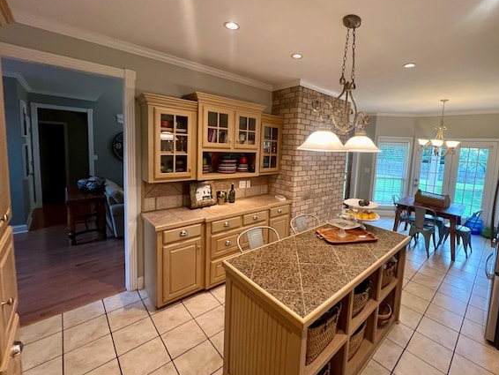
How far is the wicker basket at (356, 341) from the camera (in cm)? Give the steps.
Edge pixels: (365, 322), (347, 358)
True size ≈ 30.8 cm
Size in the image = √((365 - 347)² + (358 - 322)²) = 40 px
Focal length ≈ 240 px
Depth = focal length × true size / size in the image = 240 × 30.8 / 40 = 184.8 cm
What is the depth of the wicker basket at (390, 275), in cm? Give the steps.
Edge pixels: (394, 258), (382, 288)
True size ≈ 29.4 cm
Size in the image = √((394 - 382)² + (288 - 258)²) = 32 px
Depth = focal length × true size / size in the image = 240 × 29.4 / 32 = 220.5 cm
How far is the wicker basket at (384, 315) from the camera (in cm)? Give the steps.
Edge pixels: (389, 304), (378, 326)
True size ≈ 22.3 cm
Size in the image = √((389 - 378)² + (326 - 304)²) = 25 px
Depth = focal length × true size / size in the image = 240 × 22.3 / 25 = 214.1 cm
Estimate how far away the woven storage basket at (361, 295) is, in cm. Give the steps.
Edge pixels: (369, 277), (353, 317)
True size ≈ 31.7 cm
Size in the image = √((369 - 353)² + (317 - 277)²) = 43 px
Depth = focal length × true size / size in the image = 240 × 31.7 / 43 = 176.9 cm
